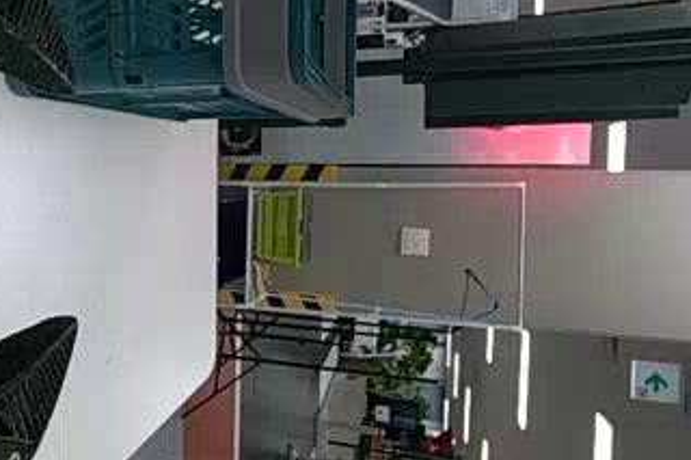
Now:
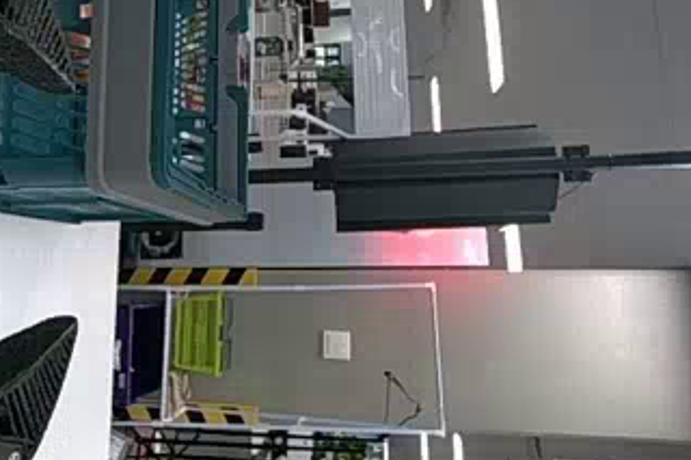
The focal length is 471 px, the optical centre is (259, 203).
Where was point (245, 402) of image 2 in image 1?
[322, 291]
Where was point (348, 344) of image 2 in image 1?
[427, 241]
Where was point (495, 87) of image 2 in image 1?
out of view
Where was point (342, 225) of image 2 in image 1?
[431, 121]
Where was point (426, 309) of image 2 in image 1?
[513, 209]
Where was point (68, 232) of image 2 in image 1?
[175, 131]
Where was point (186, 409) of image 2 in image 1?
[267, 295]
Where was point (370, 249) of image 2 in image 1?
[456, 146]
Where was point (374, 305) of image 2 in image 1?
[457, 204]
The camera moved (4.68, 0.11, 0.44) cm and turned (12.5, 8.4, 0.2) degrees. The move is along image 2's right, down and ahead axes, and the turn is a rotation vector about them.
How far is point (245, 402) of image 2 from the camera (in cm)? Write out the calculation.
Same point in image 1: (322, 291)
Lens distortion: small
Corrected for the turn = (322, 291) rotated by (-12.5, -8.4, -0.2) degrees = (255, 402)
Parallax in x = 255 - 245 = 10 px
Pixels from centre = 255 - 259 = -4 px
Depth = (focal length · move right - pixels from centre · move ahead) / parallax = (471 · 4.68 - (-4) · 0.44) / 10 = (2204.28 - (-1.76)) / 10 = 2206.04 / 10 = 220.6 cm
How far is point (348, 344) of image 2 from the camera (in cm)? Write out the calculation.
Same point in image 1: (427, 241)
Lens distortion: small
Corrected for the turn = (427, 241) rotated by (-12.5, -8.4, -0.2) degrees = (358, 344)
Parallax in x = 358 - 348 = 10 px
Pixels from centre = 358 - 259 = 99 px
Depth = (focal length · move right - pixels from centre · move ahead) / parallax = (471 · 4.68 - 99 · 0.44) / 10 = (2204.28 - 43.56) / 10 = 2160.72 / 10 = 216.1 cm
